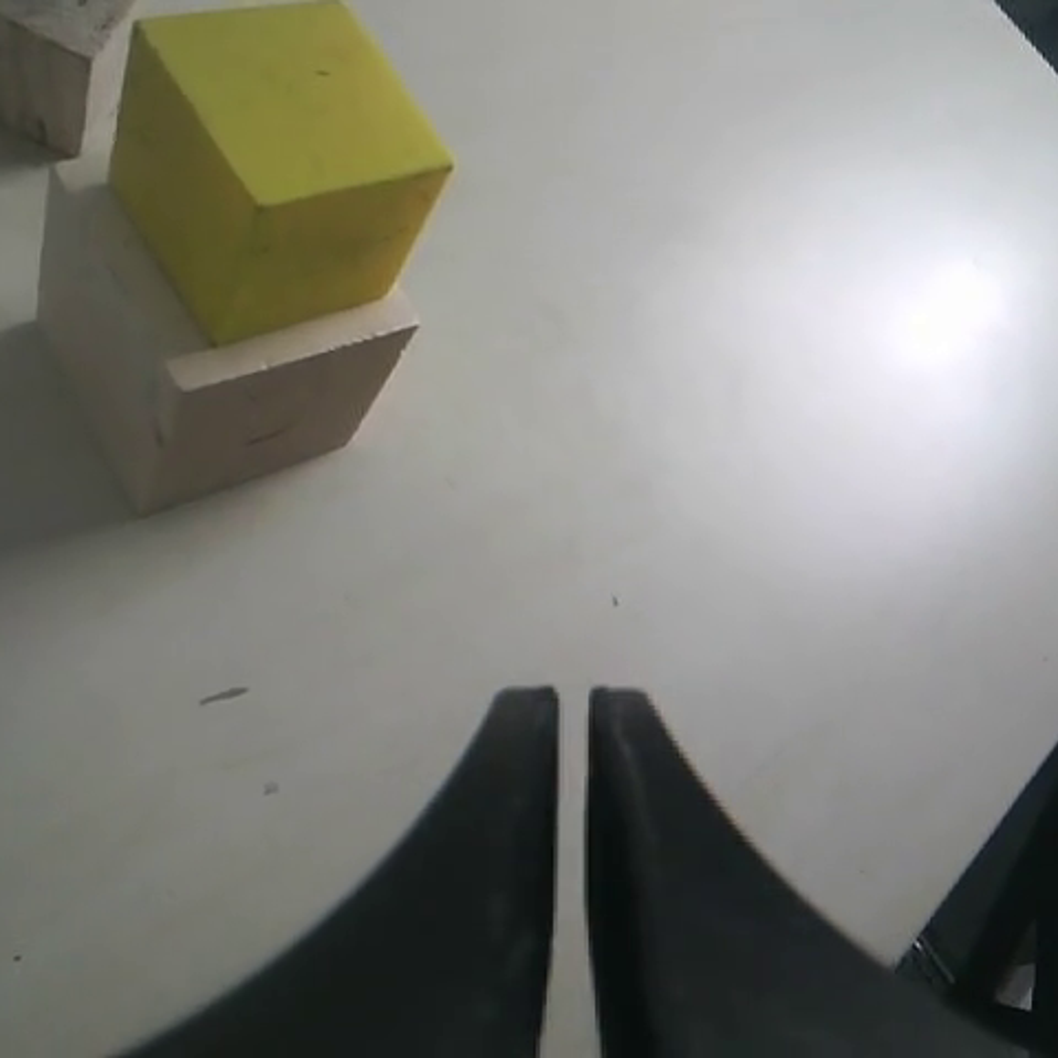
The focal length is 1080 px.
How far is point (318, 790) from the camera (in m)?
0.34
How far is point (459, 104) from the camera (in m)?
0.51
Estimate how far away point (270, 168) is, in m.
0.26
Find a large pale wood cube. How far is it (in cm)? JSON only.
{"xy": [192, 417], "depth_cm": 30.8}
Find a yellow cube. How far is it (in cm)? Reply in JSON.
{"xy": [281, 170], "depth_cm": 26.3}
